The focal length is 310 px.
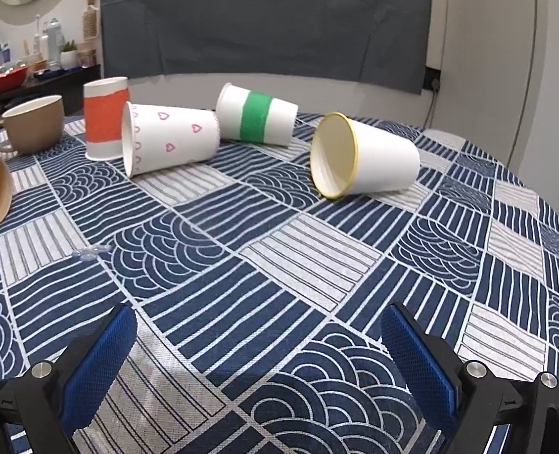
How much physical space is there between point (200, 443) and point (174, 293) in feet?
0.294

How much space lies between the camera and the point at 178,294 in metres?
0.166

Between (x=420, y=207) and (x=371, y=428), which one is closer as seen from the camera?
(x=371, y=428)

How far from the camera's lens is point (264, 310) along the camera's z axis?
0.165 metres

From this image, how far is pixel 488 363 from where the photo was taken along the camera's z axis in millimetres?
136

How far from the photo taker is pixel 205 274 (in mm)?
182

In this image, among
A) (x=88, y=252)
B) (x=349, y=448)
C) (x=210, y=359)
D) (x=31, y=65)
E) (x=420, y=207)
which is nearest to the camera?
(x=349, y=448)

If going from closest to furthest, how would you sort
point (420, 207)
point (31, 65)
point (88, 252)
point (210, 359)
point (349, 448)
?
point (349, 448) < point (210, 359) < point (88, 252) < point (420, 207) < point (31, 65)

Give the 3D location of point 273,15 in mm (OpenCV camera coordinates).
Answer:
(-4, -674, 803)

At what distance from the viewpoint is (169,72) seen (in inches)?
35.33

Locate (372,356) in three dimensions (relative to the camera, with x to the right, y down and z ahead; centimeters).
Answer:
(4.9, 6.7, 14.4)

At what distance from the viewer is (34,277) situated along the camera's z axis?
0.155m

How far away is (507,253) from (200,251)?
0.884 feet

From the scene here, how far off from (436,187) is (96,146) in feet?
1.306

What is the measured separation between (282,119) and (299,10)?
0.733 metres

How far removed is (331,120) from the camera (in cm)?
26.0

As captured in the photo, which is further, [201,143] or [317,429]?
[201,143]

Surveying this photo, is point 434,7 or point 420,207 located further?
point 434,7

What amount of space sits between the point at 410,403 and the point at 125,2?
1197 mm

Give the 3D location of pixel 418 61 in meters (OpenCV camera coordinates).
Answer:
(0.508, -0.584, 0.892)

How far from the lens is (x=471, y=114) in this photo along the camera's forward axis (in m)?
0.775

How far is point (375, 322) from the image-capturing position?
163mm

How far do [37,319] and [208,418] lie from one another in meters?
0.116
